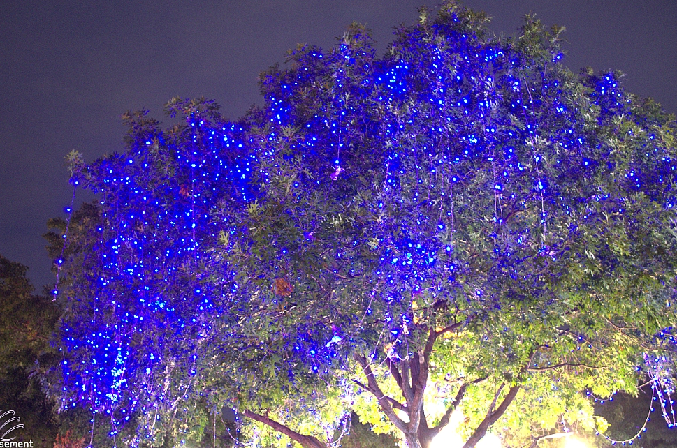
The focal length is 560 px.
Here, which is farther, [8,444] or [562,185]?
[8,444]

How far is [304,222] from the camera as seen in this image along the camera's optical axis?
747cm

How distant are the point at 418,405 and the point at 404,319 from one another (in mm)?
2591

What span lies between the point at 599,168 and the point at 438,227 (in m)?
2.61

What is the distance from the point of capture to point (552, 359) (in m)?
9.52

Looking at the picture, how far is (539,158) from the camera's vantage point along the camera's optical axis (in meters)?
7.77

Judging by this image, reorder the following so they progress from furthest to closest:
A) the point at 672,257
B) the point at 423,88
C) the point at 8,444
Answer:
the point at 8,444, the point at 423,88, the point at 672,257

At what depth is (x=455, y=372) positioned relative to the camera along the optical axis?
34.4 feet

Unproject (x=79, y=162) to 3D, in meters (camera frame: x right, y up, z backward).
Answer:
(-4.22, 1.01, -9.11)

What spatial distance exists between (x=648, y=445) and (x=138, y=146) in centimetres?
2295

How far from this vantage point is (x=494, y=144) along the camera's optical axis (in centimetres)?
792

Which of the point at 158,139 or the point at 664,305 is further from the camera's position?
the point at 158,139

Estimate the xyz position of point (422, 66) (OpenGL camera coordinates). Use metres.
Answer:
(1.24, 2.33, -8.30)

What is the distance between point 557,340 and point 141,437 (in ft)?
21.7

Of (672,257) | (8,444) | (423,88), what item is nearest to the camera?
(672,257)

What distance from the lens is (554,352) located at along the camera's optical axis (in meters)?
8.87

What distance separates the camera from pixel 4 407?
53.6 ft

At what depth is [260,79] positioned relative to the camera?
9566 millimetres

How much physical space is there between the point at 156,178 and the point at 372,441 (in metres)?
18.1

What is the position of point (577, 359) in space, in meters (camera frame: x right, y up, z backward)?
(4.06, -2.30, -9.54)

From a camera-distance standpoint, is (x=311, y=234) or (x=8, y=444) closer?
(x=311, y=234)

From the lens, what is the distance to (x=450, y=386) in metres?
12.0

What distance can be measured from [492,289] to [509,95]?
3.26 metres
